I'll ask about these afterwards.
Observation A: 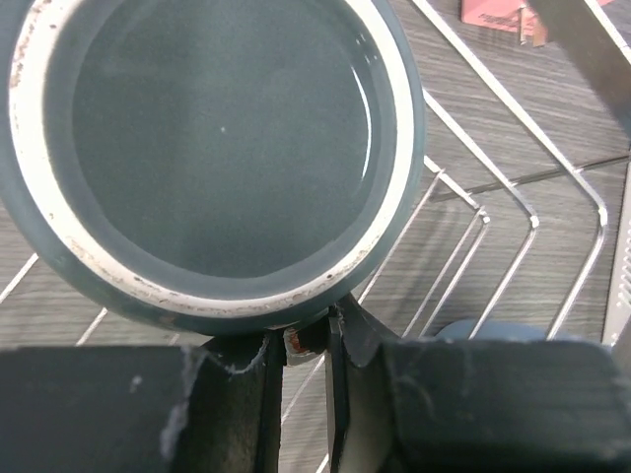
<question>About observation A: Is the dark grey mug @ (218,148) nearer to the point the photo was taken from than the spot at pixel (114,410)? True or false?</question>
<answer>false</answer>
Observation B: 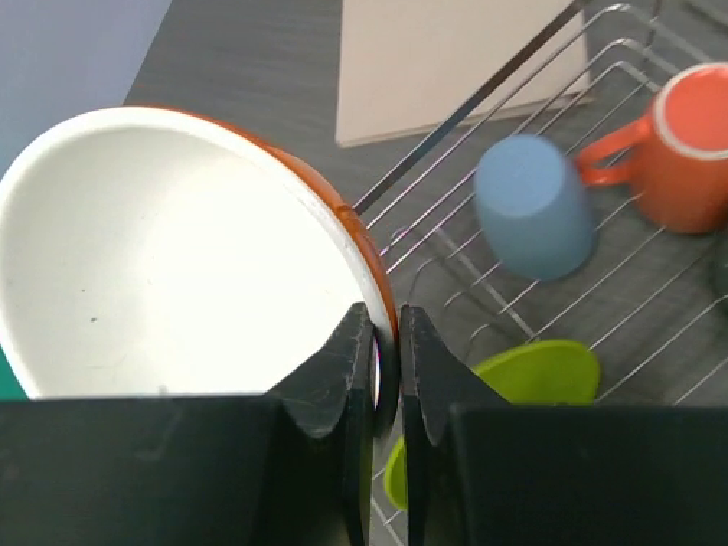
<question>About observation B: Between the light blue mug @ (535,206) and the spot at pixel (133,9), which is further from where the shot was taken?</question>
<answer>the spot at pixel (133,9)</answer>
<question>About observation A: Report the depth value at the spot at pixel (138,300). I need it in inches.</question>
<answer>around 2.9 inches</answer>
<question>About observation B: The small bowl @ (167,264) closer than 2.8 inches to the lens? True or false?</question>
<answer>false</answer>
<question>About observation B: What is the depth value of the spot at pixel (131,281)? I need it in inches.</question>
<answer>around 6.8 inches</answer>
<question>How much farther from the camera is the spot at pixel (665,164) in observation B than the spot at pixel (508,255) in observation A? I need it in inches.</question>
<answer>2.4 inches</answer>
